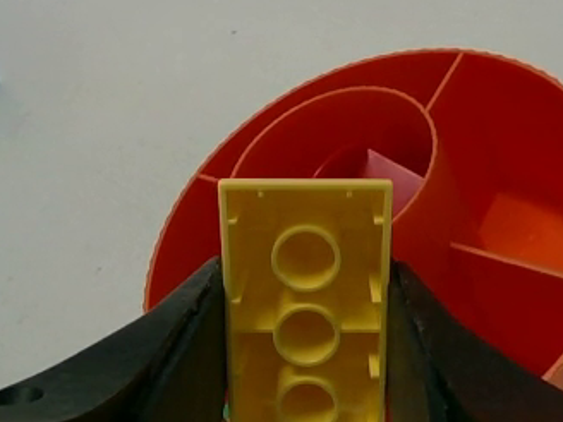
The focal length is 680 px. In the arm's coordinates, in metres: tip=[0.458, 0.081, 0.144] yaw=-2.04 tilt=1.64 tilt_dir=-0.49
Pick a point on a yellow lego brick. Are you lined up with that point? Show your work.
Yellow lego brick: at (306, 244)
Where the gripper would land if it went straight down: (310, 276)
Error right in the image ≈ 0.008 m
Error up in the image ≈ -0.006 m, after correcting for the viewing angle (in raw pixels, the point is above the landing spot)
Image right, in the arm's axes = (cos(yaw), sin(yaw)) = (cos(-2.04), sin(-2.04)) = (-0.452, -0.892)
Image up, in the arm's axes = (-sin(yaw), cos(yaw)) = (0.892, -0.452)
Move = error right × image right + error up × image up = 0.008 × (-0.452, -0.892) + (-0.006) × (0.892, -0.452) = (-0.009, -0.004) m
Goal = tip + move = (0.458, 0.081) + (-0.009, -0.004) = (0.449, 0.077) m
Length of the move = √((-0.009)² + (-0.004)²) = 0.010 m
Lined up (within 0.02 m)? 0.010 < 0.02, so yes
